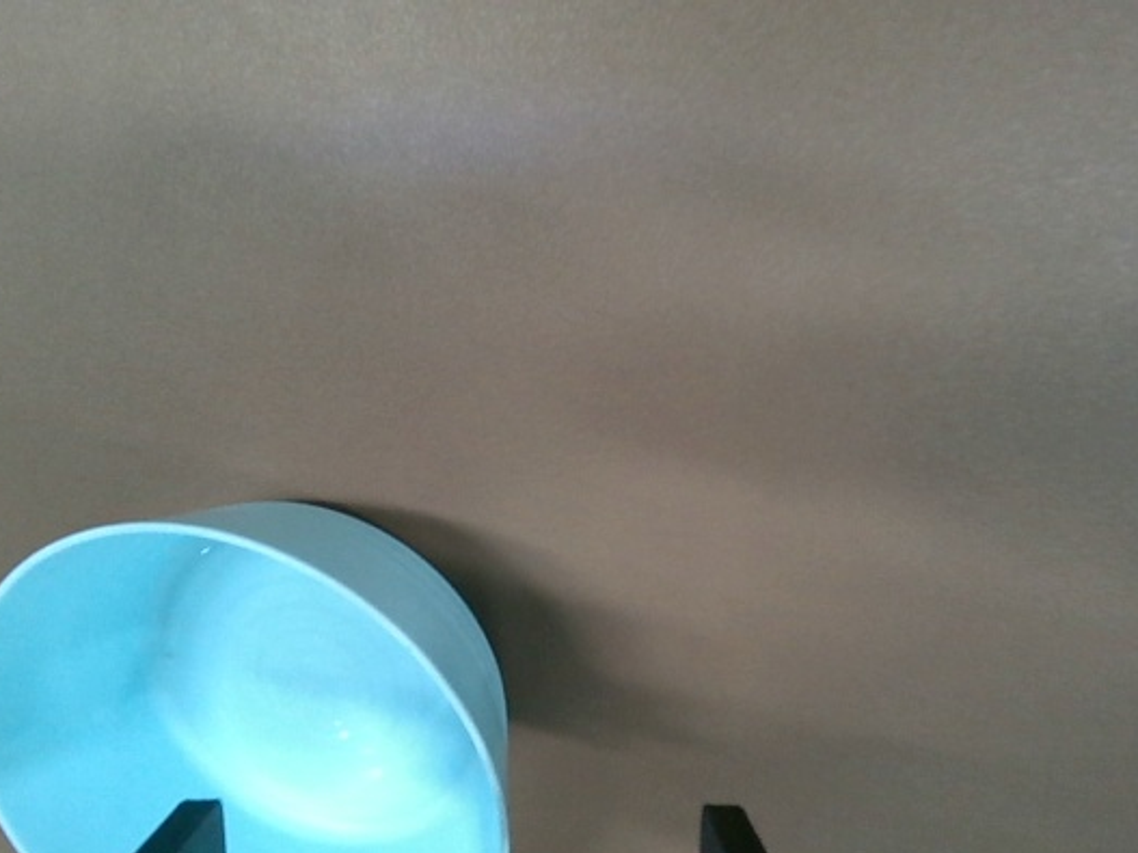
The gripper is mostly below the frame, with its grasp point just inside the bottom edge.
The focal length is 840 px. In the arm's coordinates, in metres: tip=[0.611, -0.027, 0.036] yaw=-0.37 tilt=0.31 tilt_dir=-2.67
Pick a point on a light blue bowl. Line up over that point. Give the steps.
Light blue bowl: at (273, 659)
Where the gripper would land: (511, 721)
Error right in the picture ~ -0.059 m
Error up in the picture ~ 0.011 m
Picture right, in the arm's axes = (cos(yaw), sin(yaw)) = (cos(-0.37), sin(-0.37)) = (0.932, -0.362)
Picture up, in the arm's axes = (-sin(yaw), cos(yaw)) = (0.362, 0.932)
Move = error right * picture right + error up * picture up = -0.059 * (0.932, -0.362) + 0.011 * (0.362, 0.932) = (-0.051, 0.032) m
Goal = tip + move = (0.611, -0.027) + (-0.051, 0.032) = (0.560, 0.005) m
Length of the move = sqrt((-0.051)**2 + 0.032**2) = 0.060 m
Lined up to begin with (within 0.02 m)? 0.060 >= 0.02, so no
